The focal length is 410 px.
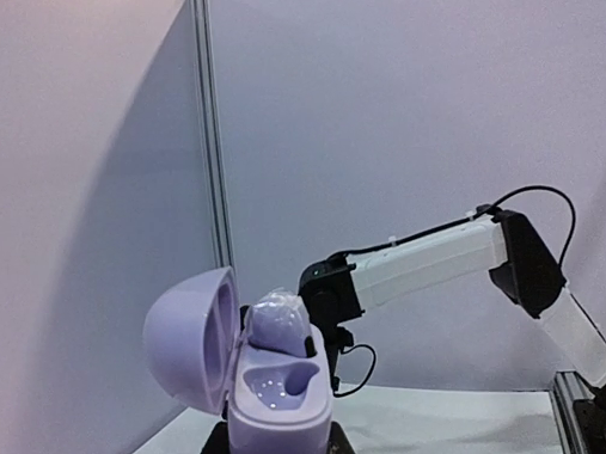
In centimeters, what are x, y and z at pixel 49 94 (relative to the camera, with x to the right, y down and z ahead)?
(-36.5, -19.4, 48.9)

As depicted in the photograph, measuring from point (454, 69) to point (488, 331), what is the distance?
1.672ft

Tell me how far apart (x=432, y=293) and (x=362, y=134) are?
0.34 m

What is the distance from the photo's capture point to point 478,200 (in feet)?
2.35

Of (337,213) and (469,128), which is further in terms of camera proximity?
(337,213)

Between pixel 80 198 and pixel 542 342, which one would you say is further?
pixel 542 342

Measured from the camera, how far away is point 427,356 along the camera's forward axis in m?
0.80

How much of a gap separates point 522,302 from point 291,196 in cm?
54.3

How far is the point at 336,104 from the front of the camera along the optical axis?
782 millimetres

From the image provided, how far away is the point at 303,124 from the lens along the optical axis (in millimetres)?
815

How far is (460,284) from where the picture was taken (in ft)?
2.47

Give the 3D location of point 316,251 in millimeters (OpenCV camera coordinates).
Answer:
(28, 51, 855)

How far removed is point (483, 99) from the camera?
678 mm

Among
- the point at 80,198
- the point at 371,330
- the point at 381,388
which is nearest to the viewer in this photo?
the point at 80,198

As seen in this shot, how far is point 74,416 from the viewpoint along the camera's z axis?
50.8 cm

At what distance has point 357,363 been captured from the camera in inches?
33.79

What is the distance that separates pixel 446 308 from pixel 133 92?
2.378 feet

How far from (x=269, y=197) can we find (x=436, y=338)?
0.46m

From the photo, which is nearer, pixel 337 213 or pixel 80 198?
pixel 80 198

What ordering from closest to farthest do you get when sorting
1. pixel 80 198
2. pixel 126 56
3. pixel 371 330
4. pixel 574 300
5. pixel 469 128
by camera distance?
1. pixel 574 300
2. pixel 80 198
3. pixel 126 56
4. pixel 469 128
5. pixel 371 330

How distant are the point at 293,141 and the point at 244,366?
2.548ft

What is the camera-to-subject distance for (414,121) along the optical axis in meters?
0.73

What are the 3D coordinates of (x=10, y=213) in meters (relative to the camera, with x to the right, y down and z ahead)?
(-0.381, -0.019, 0.436)
